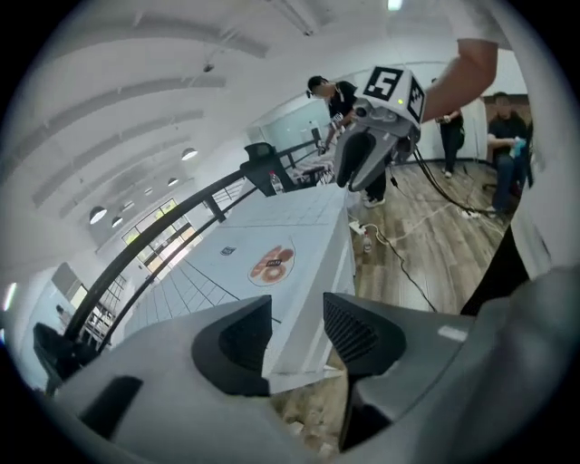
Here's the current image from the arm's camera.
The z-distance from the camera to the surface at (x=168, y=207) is 473.0 centimetres.
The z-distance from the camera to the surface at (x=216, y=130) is 346.4 centimetres.
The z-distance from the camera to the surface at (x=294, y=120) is 389.3 centimetres.
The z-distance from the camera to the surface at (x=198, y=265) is 53.5 centimetres.
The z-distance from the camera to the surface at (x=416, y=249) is 94.5 centimetres.
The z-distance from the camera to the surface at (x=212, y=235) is 78.9 centimetres.
